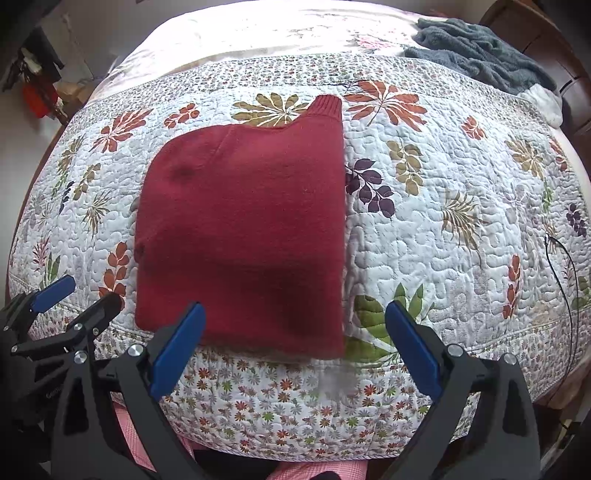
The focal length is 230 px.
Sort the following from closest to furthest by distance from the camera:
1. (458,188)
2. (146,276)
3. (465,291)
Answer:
(146,276)
(465,291)
(458,188)

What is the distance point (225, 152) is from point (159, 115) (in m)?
0.307

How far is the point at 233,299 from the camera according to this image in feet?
0.682

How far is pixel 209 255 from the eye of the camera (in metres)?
0.210

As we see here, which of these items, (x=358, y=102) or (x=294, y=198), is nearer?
(x=294, y=198)

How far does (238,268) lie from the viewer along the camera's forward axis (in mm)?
208

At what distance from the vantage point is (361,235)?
249 mm

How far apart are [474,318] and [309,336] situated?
0.215 metres

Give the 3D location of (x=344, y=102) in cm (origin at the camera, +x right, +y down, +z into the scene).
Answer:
(8.7, -25.5, 34.8)

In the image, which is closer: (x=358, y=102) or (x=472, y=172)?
(x=472, y=172)

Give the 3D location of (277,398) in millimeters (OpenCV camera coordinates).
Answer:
(-21, 174, 211)

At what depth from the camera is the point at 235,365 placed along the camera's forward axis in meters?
0.225

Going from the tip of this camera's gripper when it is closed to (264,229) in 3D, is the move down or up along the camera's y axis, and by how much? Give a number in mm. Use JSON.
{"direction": "up", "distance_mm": 49}

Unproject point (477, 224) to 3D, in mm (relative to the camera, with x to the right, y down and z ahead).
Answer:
(257, -26, 248)

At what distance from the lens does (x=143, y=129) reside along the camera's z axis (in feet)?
1.174

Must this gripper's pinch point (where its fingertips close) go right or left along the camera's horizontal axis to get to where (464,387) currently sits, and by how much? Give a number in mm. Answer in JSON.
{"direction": "right", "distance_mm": 54}

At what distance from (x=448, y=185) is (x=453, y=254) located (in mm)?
101

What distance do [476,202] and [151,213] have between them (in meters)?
0.432

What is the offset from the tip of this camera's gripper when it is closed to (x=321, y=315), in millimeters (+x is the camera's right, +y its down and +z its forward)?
(22, 30, 69)

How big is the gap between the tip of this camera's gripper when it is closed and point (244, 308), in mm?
97

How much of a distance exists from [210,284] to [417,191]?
0.890 ft

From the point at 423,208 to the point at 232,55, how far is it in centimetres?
60.6

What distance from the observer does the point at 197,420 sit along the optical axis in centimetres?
19.4

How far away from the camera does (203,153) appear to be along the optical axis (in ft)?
0.797

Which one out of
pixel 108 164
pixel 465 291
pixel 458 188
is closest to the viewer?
pixel 465 291

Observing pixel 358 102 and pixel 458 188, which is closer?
pixel 458 188

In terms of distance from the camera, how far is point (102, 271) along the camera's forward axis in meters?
0.247
